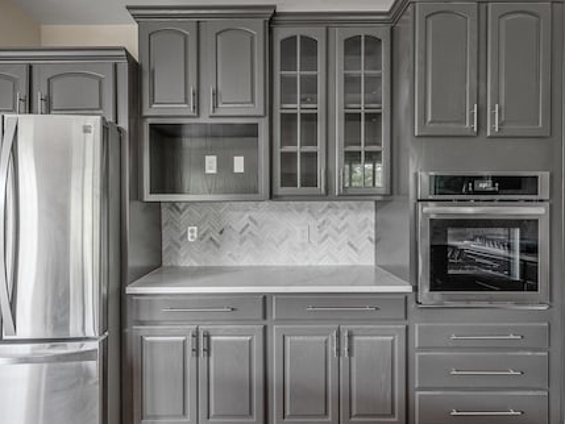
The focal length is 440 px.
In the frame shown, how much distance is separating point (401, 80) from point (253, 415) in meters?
2.18

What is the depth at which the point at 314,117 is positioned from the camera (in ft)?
9.44

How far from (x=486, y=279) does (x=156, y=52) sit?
2.40 metres

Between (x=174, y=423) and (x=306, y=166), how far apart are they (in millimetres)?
1740

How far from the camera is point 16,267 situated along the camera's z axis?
217cm

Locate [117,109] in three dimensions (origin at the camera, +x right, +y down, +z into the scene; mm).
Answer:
(-994, -615, 2625)

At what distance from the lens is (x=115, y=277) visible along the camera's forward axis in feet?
8.13

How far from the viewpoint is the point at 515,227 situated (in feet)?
8.43

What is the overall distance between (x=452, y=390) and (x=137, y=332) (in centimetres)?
185

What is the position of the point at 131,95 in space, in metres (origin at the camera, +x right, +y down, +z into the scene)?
(-0.92, -0.71, 2.65)

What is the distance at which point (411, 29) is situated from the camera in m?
2.55

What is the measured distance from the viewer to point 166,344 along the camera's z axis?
2528 millimetres

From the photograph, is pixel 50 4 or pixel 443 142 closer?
pixel 443 142

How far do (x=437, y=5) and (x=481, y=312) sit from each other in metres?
1.76

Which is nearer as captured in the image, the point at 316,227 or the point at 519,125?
the point at 519,125

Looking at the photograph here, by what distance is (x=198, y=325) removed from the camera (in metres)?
2.54

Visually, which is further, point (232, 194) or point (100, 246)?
point (232, 194)

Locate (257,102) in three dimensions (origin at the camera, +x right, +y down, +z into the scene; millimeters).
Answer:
(-159, -689, 2766)

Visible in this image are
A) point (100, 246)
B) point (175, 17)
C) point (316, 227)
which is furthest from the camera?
point (316, 227)

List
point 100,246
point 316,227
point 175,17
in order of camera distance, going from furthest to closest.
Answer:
1. point 316,227
2. point 175,17
3. point 100,246

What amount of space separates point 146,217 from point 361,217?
1552mm

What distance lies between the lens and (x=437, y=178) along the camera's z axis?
8.39 feet

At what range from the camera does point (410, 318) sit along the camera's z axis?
2.57m
